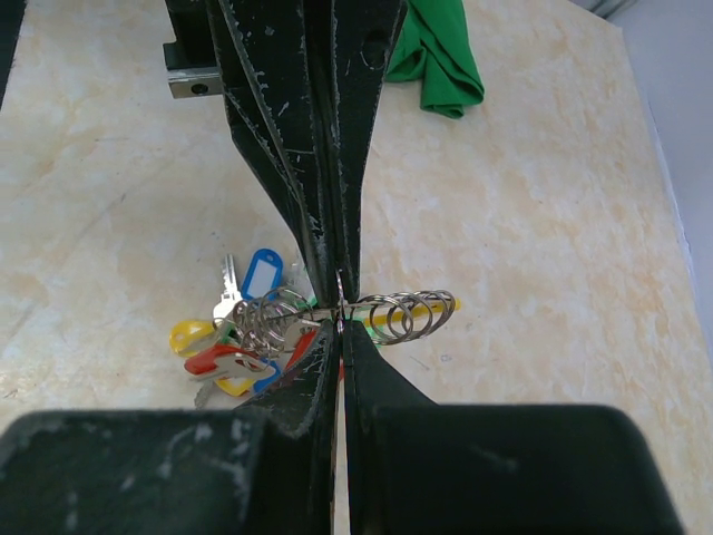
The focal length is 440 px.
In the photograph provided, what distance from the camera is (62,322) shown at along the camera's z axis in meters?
0.242

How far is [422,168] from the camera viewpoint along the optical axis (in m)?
0.396

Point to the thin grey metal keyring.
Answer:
(407,315)

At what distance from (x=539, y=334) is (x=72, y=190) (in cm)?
38.5

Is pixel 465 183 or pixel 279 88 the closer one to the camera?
pixel 279 88

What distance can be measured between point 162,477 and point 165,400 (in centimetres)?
25.1

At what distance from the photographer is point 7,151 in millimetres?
254

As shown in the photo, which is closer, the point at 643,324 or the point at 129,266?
the point at 129,266

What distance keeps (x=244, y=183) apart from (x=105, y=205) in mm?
91

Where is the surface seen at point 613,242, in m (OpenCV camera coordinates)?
(0.295, -0.033, 0.497)

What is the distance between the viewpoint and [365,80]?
116mm

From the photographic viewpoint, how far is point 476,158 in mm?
432

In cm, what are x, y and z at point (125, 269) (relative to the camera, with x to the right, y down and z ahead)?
(-14.1, -0.1, 26.4)

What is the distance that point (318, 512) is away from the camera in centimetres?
6.2

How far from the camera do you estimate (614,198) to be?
52.3cm

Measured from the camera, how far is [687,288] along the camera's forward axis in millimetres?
540

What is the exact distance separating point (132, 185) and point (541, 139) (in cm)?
42.4

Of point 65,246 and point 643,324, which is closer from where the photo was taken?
point 65,246
